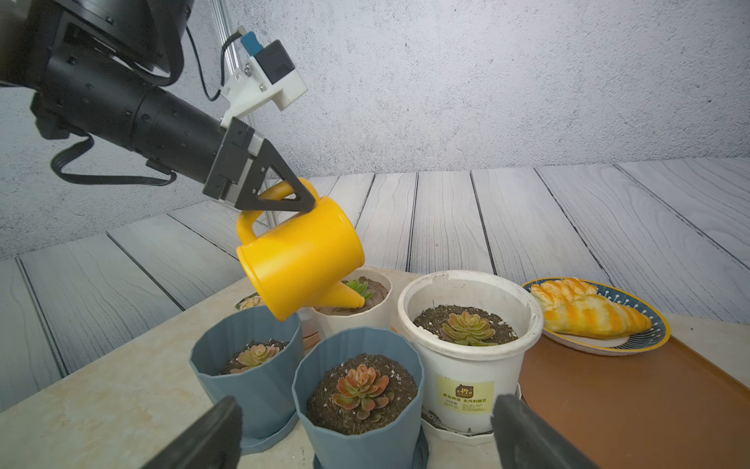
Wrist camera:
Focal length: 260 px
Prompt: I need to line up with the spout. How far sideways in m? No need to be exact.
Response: 0.04 m left

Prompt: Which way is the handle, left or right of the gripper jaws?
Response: left

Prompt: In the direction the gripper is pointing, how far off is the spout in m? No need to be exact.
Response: 0.21 m

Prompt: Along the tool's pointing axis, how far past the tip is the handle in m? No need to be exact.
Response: 0.21 m

